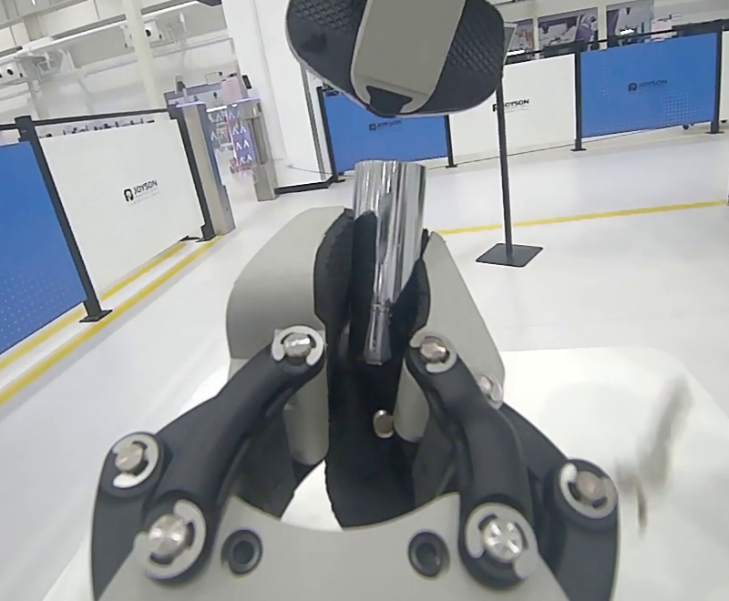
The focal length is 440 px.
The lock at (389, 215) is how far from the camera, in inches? 4.1 in
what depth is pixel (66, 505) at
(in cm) 127.1 cm
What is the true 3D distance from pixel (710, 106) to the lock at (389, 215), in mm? 6080 mm
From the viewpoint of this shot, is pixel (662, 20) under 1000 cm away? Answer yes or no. Yes
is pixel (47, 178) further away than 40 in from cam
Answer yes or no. Yes
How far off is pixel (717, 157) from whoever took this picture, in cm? 344.5 cm
